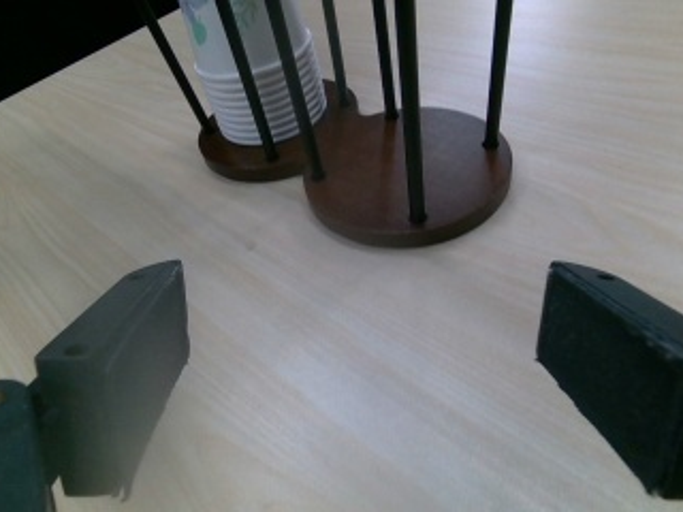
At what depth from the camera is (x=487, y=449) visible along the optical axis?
151mm

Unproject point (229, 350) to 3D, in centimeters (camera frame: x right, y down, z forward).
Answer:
(-4.8, 4.0, 19.5)

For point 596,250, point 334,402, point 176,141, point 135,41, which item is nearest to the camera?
point 334,402

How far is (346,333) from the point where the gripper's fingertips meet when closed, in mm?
83

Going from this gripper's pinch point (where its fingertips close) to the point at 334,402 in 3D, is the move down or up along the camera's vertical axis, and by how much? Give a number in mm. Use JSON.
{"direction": "down", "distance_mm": 48}

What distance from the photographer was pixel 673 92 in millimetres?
262

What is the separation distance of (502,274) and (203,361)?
13.1cm

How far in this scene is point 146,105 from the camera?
38.1cm

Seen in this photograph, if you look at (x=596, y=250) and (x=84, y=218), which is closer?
(x=596, y=250)

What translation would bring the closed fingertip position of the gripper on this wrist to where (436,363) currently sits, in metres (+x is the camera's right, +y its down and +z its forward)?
(0.031, 0.034, 0.062)

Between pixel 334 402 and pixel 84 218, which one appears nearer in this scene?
pixel 334 402

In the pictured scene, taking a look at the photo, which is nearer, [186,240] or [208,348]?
[208,348]

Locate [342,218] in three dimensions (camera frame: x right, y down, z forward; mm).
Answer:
(0, -18, 224)

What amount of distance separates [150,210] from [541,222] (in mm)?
216

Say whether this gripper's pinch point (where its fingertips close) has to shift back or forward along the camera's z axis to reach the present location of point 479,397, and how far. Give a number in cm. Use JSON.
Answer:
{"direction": "forward", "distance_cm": 5.0}

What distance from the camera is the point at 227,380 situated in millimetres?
185

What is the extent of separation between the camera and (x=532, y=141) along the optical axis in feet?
0.838

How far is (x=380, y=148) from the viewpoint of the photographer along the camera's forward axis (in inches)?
10.11

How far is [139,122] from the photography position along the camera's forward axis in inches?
14.20

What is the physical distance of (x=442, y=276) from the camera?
0.203m

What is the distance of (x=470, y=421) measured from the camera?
0.158 meters

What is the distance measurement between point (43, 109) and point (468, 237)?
1.366 ft

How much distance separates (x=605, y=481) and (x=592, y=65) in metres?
0.258

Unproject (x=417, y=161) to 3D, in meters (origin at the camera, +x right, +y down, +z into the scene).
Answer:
(0.030, -0.038, 0.186)

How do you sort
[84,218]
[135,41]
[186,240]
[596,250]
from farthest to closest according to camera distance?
[135,41], [84,218], [186,240], [596,250]

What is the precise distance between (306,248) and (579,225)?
0.125 m

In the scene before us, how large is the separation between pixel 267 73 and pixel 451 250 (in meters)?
0.137
